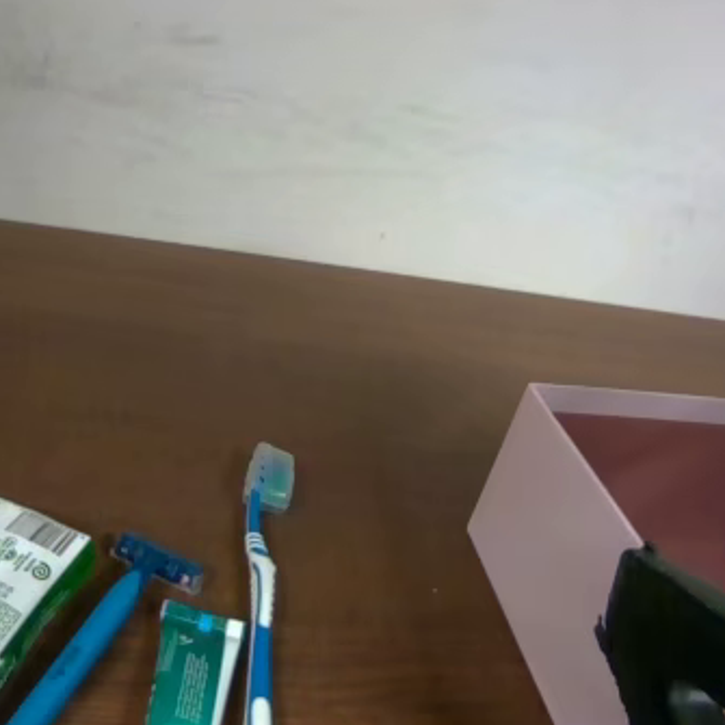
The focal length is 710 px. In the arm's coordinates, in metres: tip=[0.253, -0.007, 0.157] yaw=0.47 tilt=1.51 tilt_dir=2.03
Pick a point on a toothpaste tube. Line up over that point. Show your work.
Toothpaste tube: at (202, 637)
Going straight down, the gripper lands: below the image
Error right in the image ≈ -0.002 m
Error up in the image ≈ 0.113 m
Image right, in the arm's axes = (cos(yaw), sin(yaw)) = (cos(0.47), sin(0.47)) = (0.892, 0.453)
Image up, in the arm's axes = (-sin(yaw), cos(yaw)) = (-0.453, 0.892)
Move = error right × image right + error up × image up = -0.002 × (0.892, 0.453) + 0.113 × (-0.453, 0.892) = (-0.053, 0.100) m
Goal = tip + move = (0.253, -0.007) + (-0.053, 0.100) = (0.200, 0.093) m
Distance to move = √((-0.053)² + 0.100²) = 0.113 m
Lined up before the move (within 0.02 m)? 0.113 ≥ 0.02, so no
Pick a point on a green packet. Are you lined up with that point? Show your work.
Green packet: at (9, 568)
Going straight down, the gripper lands: below the image
Error right in the image ≈ -0.076 m
Error up in the image ≈ 0.116 m
Image right, in the arm's axes = (cos(yaw), sin(yaw)) = (cos(0.47), sin(0.47)) = (0.892, 0.453)
Image up, in the arm's axes = (-sin(yaw), cos(yaw)) = (-0.453, 0.892)
Move = error right × image right + error up × image up = -0.076 × (0.892, 0.453) + 0.116 × (-0.453, 0.892) = (-0.120, 0.069) m
Goal = tip + move = (0.253, -0.007) + (-0.120, 0.069) = (0.133, 0.062) m
Distance to move = √((-0.120)² + 0.069²) = 0.138 m
Lined up (within 0.02 m)? 0.138 ≥ 0.02, so no
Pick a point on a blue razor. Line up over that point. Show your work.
Blue razor: at (154, 561)
Going straight down, the gripper lands: below the image
Error right in the image ≈ -0.026 m
Error up in the image ≈ 0.148 m
Image right, in the arm's axes = (cos(yaw), sin(yaw)) = (cos(0.47), sin(0.47)) = (0.892, 0.453)
Image up, in the arm's axes = (-sin(yaw), cos(yaw)) = (-0.453, 0.892)
Move = error right × image right + error up × image up = -0.026 × (0.892, 0.453) + 0.148 × (-0.453, 0.892) = (-0.090, 0.120) m
Goal = tip + move = (0.253, -0.007) + (-0.090, 0.120) = (0.163, 0.113) m
Distance to move = √((-0.090)² + 0.120²) = 0.150 m
Lined up before the move (within 0.02 m)? 0.150 ≥ 0.02, so no
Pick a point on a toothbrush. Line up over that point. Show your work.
Toothbrush: at (269, 468)
Going straight down, the gripper lands: below the image
Error right in the image ≈ 0.023 m
Error up in the image ≈ 0.215 m
Image right, in the arm's axes = (cos(yaw), sin(yaw)) = (cos(0.47), sin(0.47)) = (0.892, 0.453)
Image up, in the arm's axes = (-sin(yaw), cos(yaw)) = (-0.453, 0.892)
Move = error right × image right + error up × image up = 0.023 × (0.892, 0.453) + 0.215 × (-0.453, 0.892) = (-0.077, 0.202) m
Goal = tip + move = (0.253, -0.007) + (-0.077, 0.202) = (0.176, 0.195) m
Distance to move = √((-0.077)² + 0.202²) = 0.216 m
Lined up before the move (within 0.02 m)? 0.216 ≥ 0.02, so no
